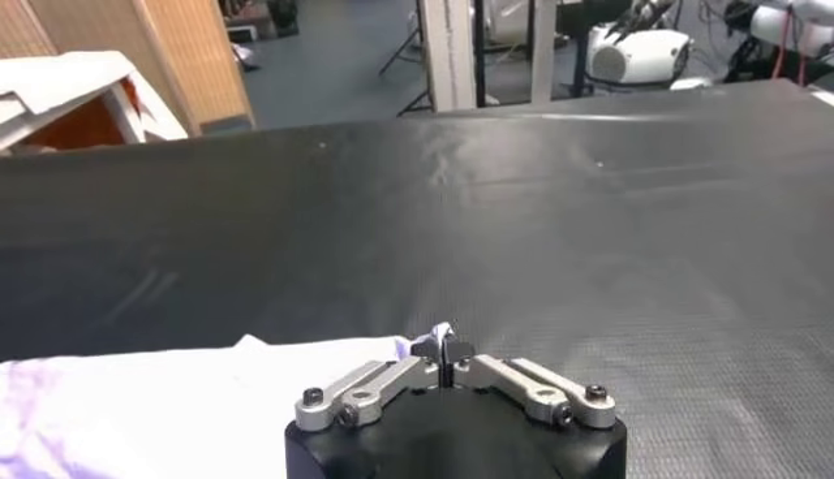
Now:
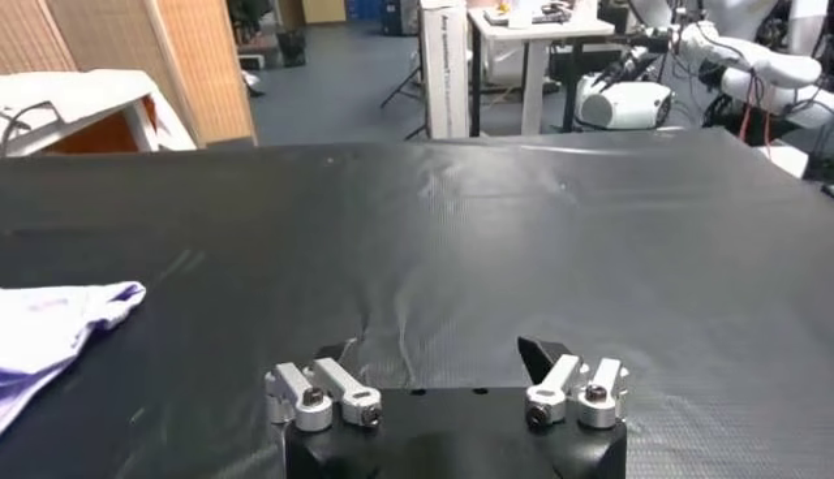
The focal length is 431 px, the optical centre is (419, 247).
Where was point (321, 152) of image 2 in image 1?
[312, 136]
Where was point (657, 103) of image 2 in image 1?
[674, 52]
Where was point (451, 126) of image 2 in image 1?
[456, 95]
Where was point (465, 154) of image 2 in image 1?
[478, 129]
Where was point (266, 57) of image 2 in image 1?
[258, 28]
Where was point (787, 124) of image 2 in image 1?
[823, 67]
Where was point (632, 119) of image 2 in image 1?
[648, 71]
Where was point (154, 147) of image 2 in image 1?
[140, 136]
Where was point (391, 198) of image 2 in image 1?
[395, 188]
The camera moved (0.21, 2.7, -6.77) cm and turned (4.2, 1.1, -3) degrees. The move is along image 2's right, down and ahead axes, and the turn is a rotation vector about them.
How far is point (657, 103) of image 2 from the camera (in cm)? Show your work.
In image 1: (674, 52)
Lens distortion: small
Without the rotation = (674, 52) rotated by (-4.2, -1.1, 3) degrees = (665, 103)
Disparity in x = 665 − 657 = 8 px, too small to triangulate
Depth ≈ 251.3 cm
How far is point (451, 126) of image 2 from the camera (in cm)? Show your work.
In image 1: (456, 95)
Lens distortion: small
Without the rotation = (456, 95) rotated by (-4.2, -1.1, 3) degrees = (454, 132)
Disparity in y = 132 − 126 = 6 px, too small to triangulate
Depth ≈ 128.0 cm
